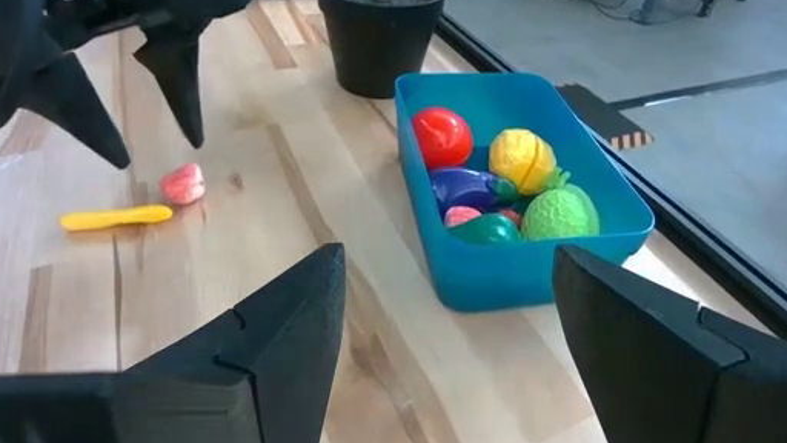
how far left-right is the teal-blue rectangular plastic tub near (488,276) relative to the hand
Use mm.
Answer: 30 to the right
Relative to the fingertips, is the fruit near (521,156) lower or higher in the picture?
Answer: higher
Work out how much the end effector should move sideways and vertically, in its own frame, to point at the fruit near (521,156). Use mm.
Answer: 67 to the right, then 56 down
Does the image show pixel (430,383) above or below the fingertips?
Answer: below
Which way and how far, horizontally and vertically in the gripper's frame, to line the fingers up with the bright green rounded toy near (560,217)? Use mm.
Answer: 79 to the right, then 75 down
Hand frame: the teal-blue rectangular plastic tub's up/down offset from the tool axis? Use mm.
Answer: 91 down
